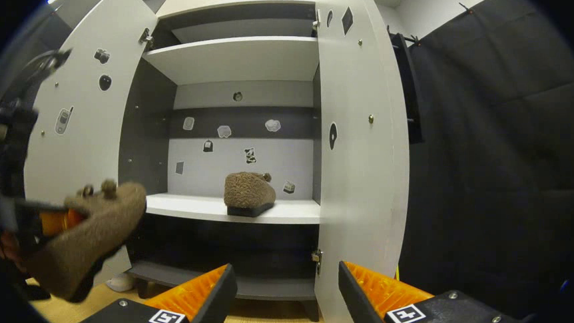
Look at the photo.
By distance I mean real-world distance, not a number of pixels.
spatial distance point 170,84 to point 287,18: 46.7 centimeters
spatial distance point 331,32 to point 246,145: 48.5 centimeters
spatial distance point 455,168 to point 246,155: 85.5 centimeters
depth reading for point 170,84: 62.3 centimeters
